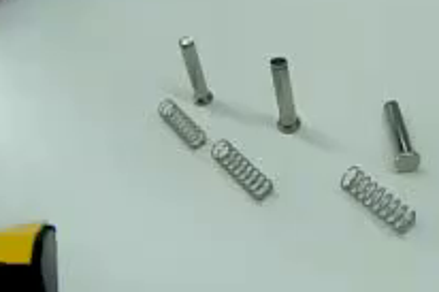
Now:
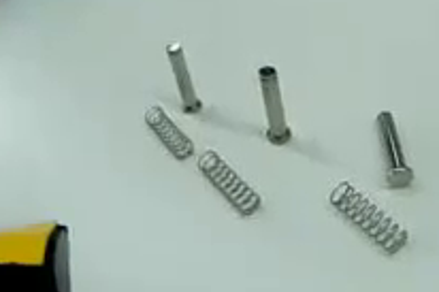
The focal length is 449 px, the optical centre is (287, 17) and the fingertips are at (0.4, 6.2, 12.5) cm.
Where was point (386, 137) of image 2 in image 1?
[393, 124]
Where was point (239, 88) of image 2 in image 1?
[248, 80]
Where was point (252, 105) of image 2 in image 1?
[263, 96]
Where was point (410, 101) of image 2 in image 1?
[415, 90]
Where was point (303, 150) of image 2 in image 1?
[313, 138]
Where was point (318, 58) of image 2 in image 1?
[325, 51]
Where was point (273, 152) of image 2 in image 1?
[284, 140]
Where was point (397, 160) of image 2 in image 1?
[404, 146]
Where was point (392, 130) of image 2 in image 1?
[399, 118]
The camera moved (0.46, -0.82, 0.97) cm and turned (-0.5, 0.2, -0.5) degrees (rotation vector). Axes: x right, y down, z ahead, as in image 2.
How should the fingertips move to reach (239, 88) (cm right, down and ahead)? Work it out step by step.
Same point in image 1: (248, 80)
Lens distortion: too large to triangulate
Depth ≈ 35.8 cm
Right of the camera = (x - centre x) · depth / focal length = (239 - 287) · 35.8 / 449 = -3.8 cm
Down from the camera = (y - centre y) · depth / focal length = (88 - 17) · 35.8 / 449 = 5.7 cm
Offset = (right, down, depth) - fingertips = (-3.8, 5.7, 35.8) - (0.4, 6.2, 12.5) = (-4.2, -0.5, 23.3) cm
Is that point where the fingertips would close? no
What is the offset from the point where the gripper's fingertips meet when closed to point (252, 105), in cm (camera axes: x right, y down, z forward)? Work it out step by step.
Same point in image 1: (263, 96)
Lens distortion: too large to triangulate
Depth ≈ 33.8 cm
Right of the camera = (x - centre x) · depth / focal length = (252 - 287) · 33.8 / 449 = -2.6 cm
Down from the camera = (y - centre y) · depth / focal length = (105 - 17) · 33.8 / 449 = 6.6 cm
Offset = (right, down, depth) - fingertips = (-2.6, 6.6, 33.8) - (0.4, 6.2, 12.5) = (-3.0, 0.4, 21.3) cm
Is that point where the fingertips would close? no
